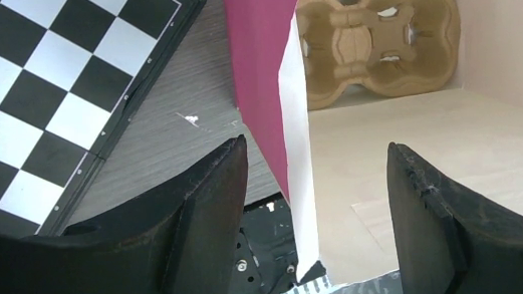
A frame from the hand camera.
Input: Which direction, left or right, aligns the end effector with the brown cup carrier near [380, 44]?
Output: Right.
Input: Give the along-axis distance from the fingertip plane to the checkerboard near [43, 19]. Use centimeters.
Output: About 17.3 centimeters.
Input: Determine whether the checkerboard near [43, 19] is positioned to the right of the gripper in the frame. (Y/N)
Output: N.
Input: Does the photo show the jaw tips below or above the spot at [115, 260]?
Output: Above.
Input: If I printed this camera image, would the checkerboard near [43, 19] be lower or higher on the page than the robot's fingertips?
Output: Higher.
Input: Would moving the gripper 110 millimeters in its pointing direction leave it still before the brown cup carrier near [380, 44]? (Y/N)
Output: Y.
